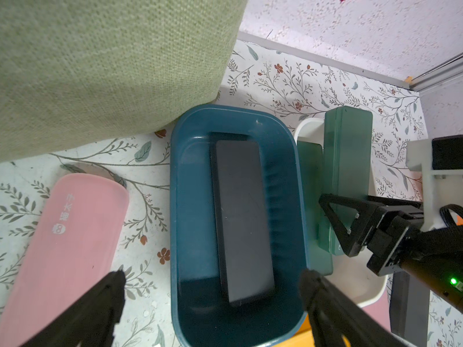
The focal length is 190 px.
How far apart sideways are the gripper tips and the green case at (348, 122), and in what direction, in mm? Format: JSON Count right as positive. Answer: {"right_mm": 181}
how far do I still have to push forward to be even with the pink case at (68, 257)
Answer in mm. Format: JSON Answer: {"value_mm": 80}
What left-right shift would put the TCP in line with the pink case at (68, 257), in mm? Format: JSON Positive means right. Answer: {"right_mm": -154}
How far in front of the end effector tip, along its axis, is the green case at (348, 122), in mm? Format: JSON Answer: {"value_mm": 206}
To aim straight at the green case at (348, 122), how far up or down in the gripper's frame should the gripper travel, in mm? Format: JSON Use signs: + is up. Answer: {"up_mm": 25}
